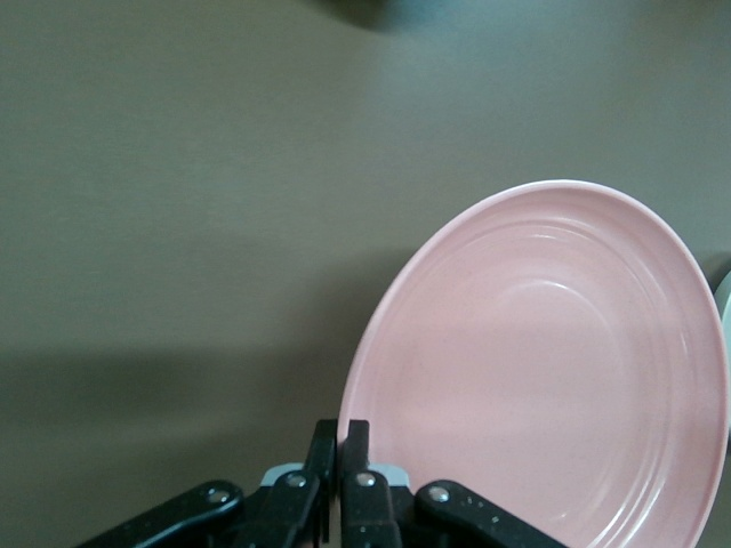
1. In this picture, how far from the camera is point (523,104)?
30.7 centimetres
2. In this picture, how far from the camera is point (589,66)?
33.3 centimetres
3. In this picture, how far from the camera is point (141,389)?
20.9 centimetres
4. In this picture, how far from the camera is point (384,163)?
26.2 centimetres
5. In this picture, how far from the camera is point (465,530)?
9.6 centimetres
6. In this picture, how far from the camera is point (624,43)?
35.0 centimetres
